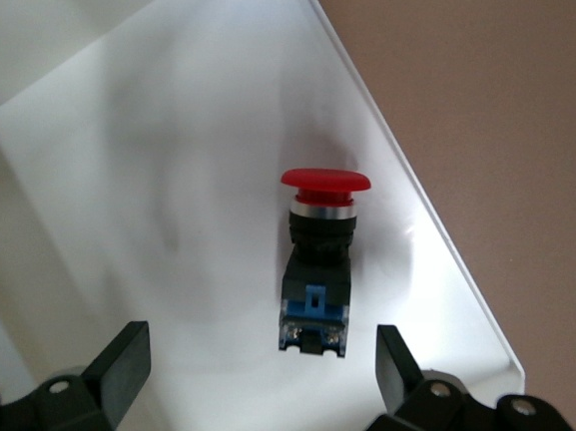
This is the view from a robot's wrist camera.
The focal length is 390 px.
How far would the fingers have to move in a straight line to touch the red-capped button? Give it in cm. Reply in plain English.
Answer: The red-capped button sits 6.7 centimeters from the gripper's fingertips.
